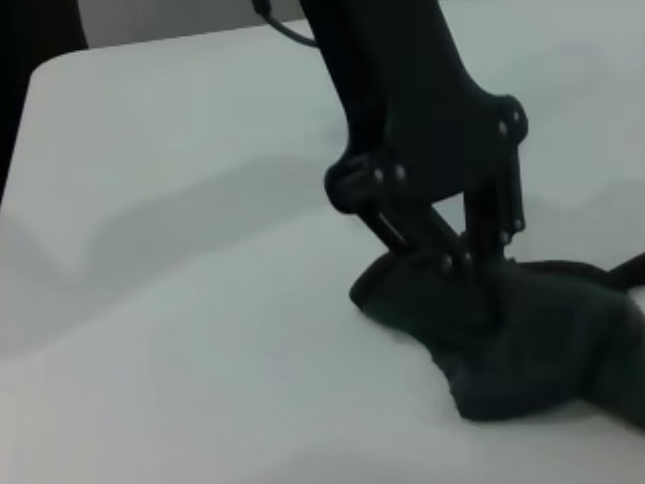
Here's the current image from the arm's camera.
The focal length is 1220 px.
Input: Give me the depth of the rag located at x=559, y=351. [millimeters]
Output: approximately 406 millimeters
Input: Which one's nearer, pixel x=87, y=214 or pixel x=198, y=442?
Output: pixel x=198, y=442
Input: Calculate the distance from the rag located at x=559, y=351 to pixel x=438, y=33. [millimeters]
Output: approximately 113 millimeters
